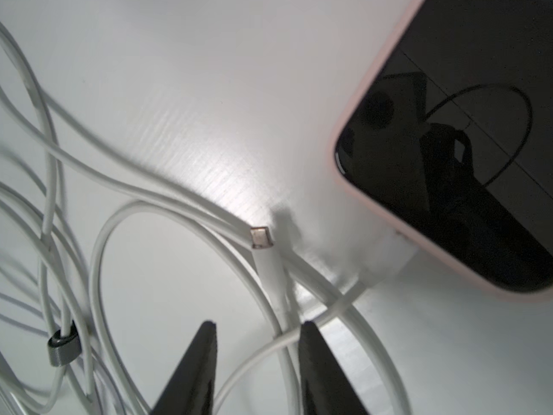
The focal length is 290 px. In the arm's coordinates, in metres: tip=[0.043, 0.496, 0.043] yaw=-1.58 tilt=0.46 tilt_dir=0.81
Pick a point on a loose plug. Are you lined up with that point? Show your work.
Loose plug: pixel (260, 238)
Spot straight below the gripper: (280, 292)
Error right in the image ~ -0.009 m
Error up in the image ~ 0.021 m
Image right, in the arm's axes = (cos(yaw), sin(yaw)) = (cos(-1.58), sin(-1.58)) = (-0.009, -1.000)
Image up, in the arm's axes = (-sin(yaw), cos(yaw)) = (1.000, -0.009)
Move = error right * image right + error up * image up = -0.009 * (-0.009, -1.000) + 0.021 * (1.000, -0.009) = (0.021, 0.009) m
New position = tip + move = (0.043, 0.496) + (0.021, 0.009) = (0.064, 0.505) m
Length of the move = sqrt(0.021**2 + 0.009**2) = 0.023 m
Lined up (within 0.02 m)? 0.023 >= 0.02, so no
